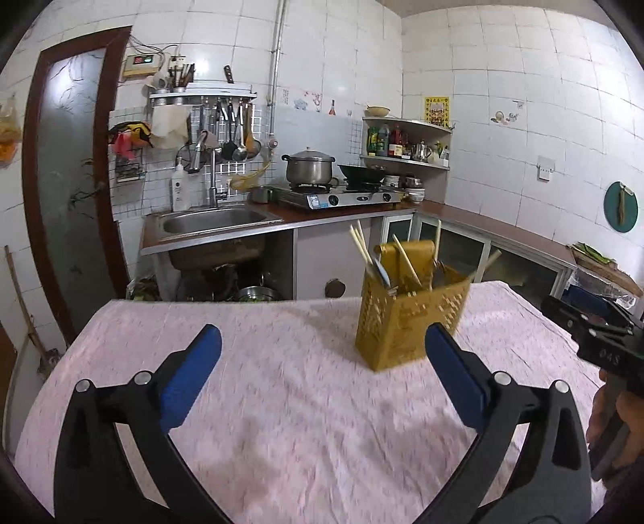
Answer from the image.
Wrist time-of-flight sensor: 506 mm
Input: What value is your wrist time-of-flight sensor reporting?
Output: 506 mm
Input: depth from camera for the point at (498, 377)
No need to be exact.
Output: 6 cm
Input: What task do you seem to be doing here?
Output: I seem to be handling or sorting the utensils in the holder on the table.
Input: Can you tell if the pink cloth at pixel (282, 403) is closer to the camera than the sink at pixel (213, 220)? Answer yes or no.
Output: Yes
Input: So how far away from us is the yellow utensil holder at pixel (407, 319) in this picture? No need to be exact.
Output: 30 cm
Input: Need depth of the stove at pixel (342, 196) from the camera. No need to be exact.
Output: 123 cm
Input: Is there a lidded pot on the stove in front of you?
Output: Yes, there is.
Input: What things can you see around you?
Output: I can see a cloth-covered table, a utensil holder, a sink, a stove with a pot and a pan, hanging utensils, corner shelves, cabinets and a door.
